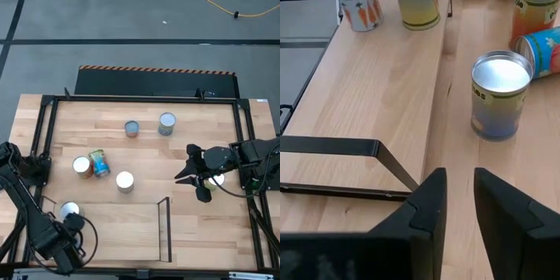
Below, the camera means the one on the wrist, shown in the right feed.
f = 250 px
Compute the norm of the vector from the blue-label can at (556,48) to the silver-top can at (499,93). Answer in mm. Return JSON.
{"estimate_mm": 149}
What's the actual width across the silver-top can at (499,93) (mm)? Return JSON.
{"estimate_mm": 59}
How big is the silver-top can at (499,93) along its longest side (mm)? Return JSON.
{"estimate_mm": 115}
